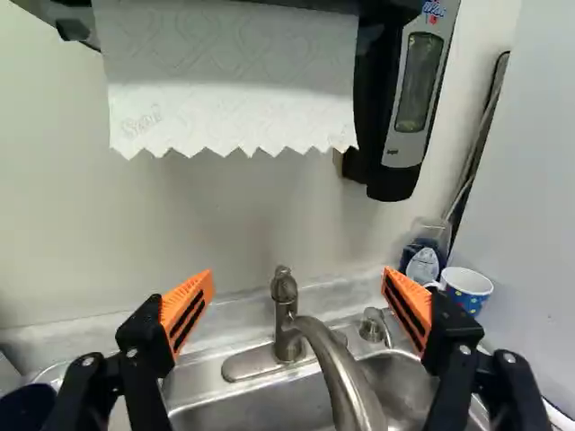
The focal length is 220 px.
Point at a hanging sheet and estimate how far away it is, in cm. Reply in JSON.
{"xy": [228, 82], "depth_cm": 17.5}
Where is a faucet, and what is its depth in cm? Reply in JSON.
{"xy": [336, 364], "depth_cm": 22.7}
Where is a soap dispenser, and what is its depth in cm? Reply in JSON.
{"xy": [413, 99], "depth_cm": 31.0}
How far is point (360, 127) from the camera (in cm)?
34.8
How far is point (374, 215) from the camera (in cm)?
50.0
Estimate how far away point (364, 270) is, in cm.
55.1
